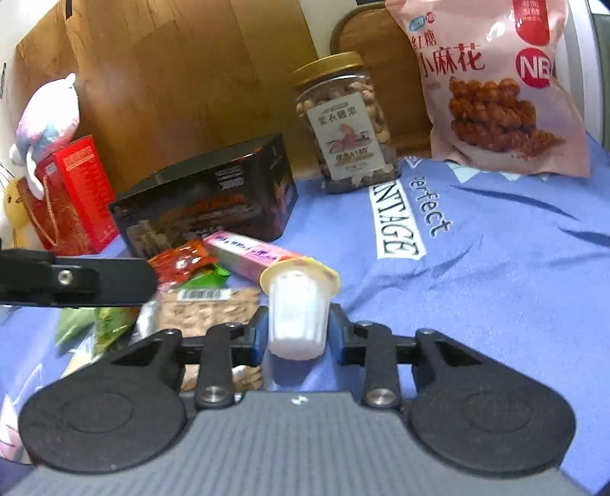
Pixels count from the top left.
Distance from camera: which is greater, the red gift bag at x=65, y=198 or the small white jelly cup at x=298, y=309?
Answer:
I think the red gift bag.
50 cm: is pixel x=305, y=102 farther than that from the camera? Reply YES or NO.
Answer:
NO
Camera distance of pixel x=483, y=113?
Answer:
Somewhere near 22 cm.
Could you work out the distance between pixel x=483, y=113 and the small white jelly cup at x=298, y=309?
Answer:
Best guess: 26 cm.
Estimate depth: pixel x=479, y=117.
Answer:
I'd say 23 cm.
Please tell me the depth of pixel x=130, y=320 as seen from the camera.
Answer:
Roughly 18 cm from the viewpoint.
